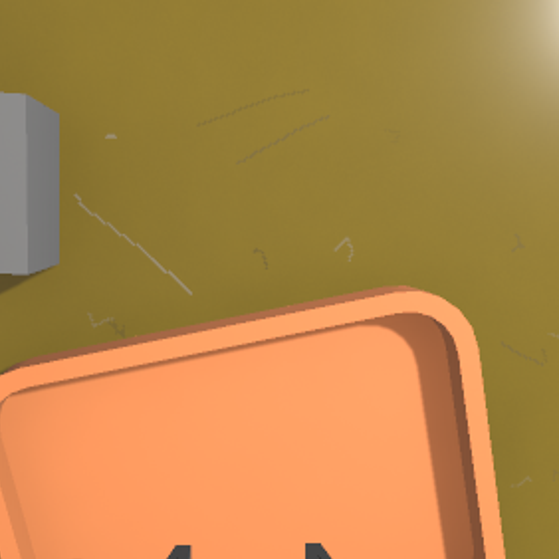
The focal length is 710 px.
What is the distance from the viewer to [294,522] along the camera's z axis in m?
0.184

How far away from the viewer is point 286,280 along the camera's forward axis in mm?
181

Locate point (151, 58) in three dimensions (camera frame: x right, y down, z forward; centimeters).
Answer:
(-3.1, -5.2, 17.3)

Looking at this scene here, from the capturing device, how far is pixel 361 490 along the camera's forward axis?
0.608 ft

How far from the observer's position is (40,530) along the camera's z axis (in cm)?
17.9

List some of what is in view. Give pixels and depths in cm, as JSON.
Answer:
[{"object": "tray", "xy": [246, 478], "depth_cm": 18.2}]

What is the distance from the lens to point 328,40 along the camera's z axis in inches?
6.95

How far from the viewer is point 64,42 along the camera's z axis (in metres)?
0.171

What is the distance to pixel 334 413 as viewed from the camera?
0.598 ft

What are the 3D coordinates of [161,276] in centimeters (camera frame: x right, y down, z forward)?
(-3.0, 0.0, 17.8)

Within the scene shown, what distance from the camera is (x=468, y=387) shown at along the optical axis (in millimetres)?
175
